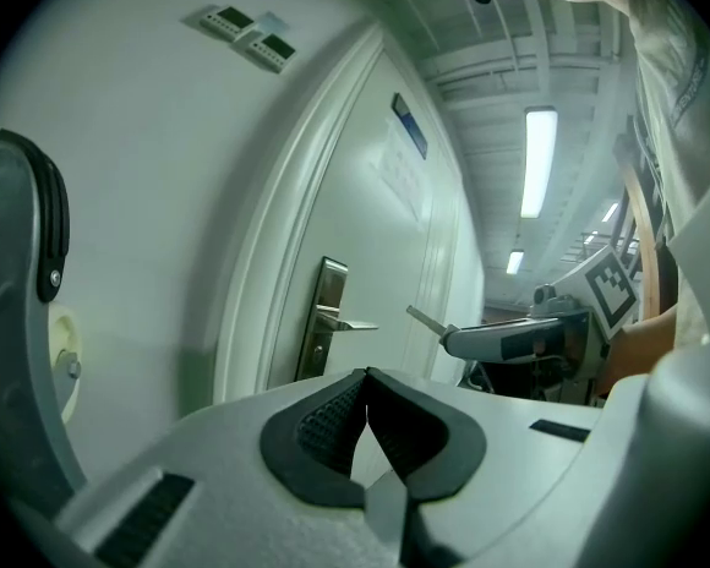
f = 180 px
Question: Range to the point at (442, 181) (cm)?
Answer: ~89.2 centimetres

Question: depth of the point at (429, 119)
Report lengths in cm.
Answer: ~72.4 centimetres

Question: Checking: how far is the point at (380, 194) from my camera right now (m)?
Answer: ~0.492 metres

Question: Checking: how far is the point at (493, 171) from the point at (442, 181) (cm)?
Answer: ~117.5 centimetres

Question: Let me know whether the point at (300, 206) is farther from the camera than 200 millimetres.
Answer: yep

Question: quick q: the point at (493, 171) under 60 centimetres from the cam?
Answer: nope

